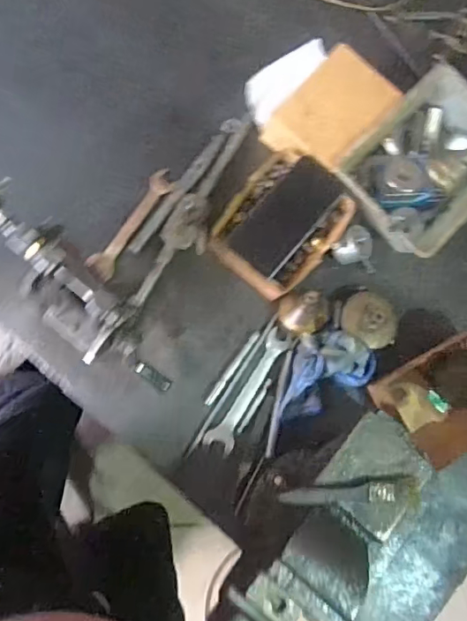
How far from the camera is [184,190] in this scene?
2.302 ft

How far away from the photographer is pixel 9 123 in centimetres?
87.9

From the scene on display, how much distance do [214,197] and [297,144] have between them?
0.474 feet

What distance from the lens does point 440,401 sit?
72.7 centimetres

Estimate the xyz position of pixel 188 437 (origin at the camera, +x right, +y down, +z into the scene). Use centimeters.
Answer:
(-5.7, 16.1, 66.9)

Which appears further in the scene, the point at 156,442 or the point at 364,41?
the point at 364,41

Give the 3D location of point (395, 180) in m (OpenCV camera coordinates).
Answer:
(0.227, -0.182, 0.723)

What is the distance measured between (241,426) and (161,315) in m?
0.18

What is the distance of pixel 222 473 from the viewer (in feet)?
2.18

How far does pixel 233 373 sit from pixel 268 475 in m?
0.13

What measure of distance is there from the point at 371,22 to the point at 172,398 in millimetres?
660

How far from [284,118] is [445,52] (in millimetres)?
317

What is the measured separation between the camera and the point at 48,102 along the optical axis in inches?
33.77

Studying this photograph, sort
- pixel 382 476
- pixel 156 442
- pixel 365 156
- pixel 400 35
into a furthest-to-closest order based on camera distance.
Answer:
pixel 400 35 > pixel 365 156 > pixel 156 442 > pixel 382 476

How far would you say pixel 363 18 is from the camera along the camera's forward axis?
2.667 ft

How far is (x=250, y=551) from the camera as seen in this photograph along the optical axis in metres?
0.64

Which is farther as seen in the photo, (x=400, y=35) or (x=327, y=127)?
(x=400, y=35)

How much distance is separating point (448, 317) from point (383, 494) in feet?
1.01

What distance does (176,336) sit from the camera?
685 mm

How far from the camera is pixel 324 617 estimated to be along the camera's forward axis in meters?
0.50

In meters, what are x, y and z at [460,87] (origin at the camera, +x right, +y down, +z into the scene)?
(0.330, -0.325, 0.748)

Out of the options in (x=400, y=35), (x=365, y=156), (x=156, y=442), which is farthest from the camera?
(x=400, y=35)

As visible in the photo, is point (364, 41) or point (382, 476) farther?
point (364, 41)
